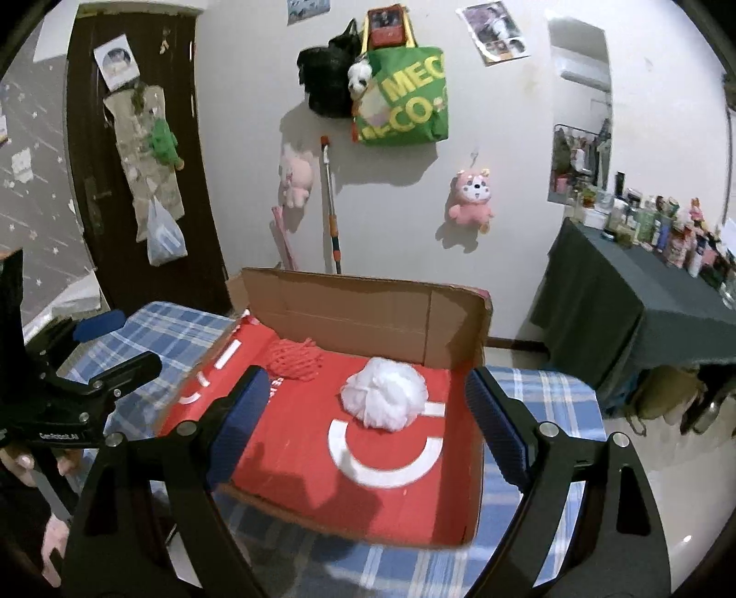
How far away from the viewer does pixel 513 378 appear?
367 millimetres

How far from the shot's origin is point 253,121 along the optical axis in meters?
1.131

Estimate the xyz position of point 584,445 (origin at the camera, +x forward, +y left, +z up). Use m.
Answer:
(0.054, -0.063, -0.044)

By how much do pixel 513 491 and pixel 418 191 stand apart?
3.644ft

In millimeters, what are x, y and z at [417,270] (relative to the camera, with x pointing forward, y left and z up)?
(1326, -247, 108)

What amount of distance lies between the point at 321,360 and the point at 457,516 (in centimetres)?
27.8

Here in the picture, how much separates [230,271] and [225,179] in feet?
2.009

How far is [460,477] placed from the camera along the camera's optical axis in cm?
24.0

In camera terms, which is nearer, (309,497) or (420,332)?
(309,497)

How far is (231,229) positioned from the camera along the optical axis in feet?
4.984

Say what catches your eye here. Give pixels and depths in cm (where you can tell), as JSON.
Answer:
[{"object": "green bag", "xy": [405, 106], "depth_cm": 78.1}, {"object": "dark-clothed table", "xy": [644, 313]}, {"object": "white wall", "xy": [506, 138], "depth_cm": 89.3}, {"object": "dark door", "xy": [138, 184], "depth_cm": 90.8}]

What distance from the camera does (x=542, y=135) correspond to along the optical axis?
83.1cm

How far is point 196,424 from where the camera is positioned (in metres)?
0.069

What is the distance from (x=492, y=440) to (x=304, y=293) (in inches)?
13.57

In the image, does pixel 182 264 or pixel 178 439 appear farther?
pixel 182 264

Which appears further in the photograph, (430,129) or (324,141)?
(324,141)

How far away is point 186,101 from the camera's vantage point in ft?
3.457

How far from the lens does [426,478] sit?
25.8 cm
